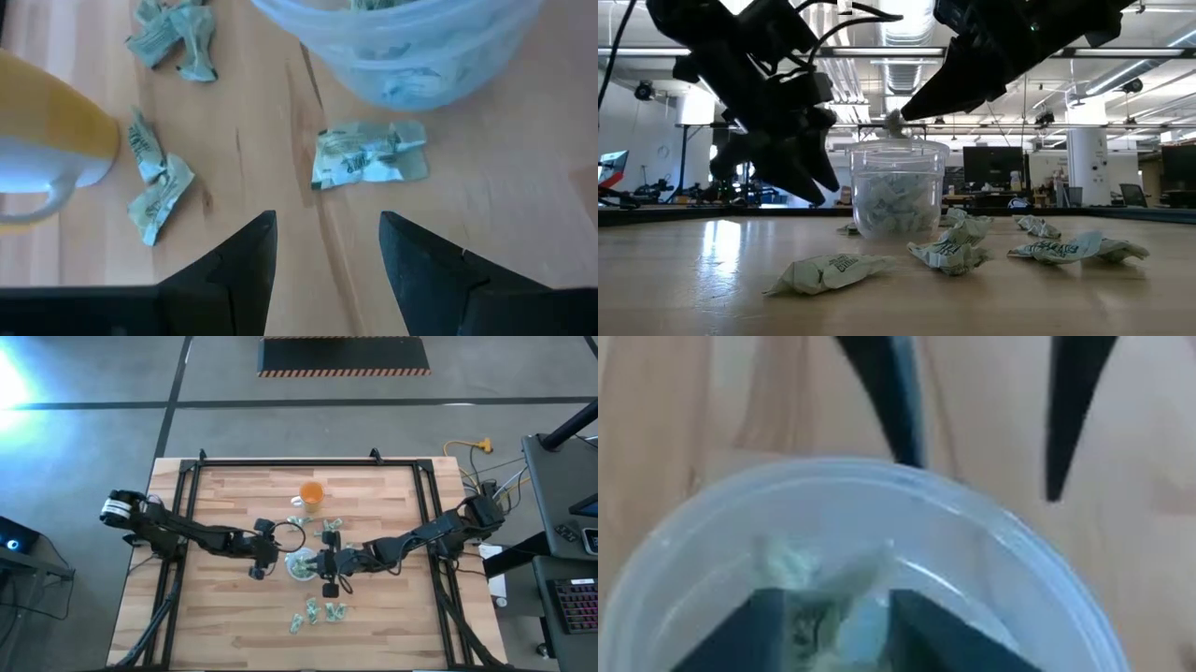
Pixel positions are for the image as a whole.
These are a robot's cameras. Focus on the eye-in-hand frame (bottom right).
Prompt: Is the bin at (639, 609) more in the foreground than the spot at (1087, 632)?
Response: yes

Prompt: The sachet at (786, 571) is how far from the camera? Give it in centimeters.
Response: 16.7cm

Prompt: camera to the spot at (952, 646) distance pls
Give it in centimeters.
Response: 8.8cm

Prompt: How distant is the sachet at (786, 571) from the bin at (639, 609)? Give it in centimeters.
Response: 4.0cm

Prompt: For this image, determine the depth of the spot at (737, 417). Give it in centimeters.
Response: 28.6cm

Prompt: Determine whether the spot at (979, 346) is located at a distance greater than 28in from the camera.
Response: no

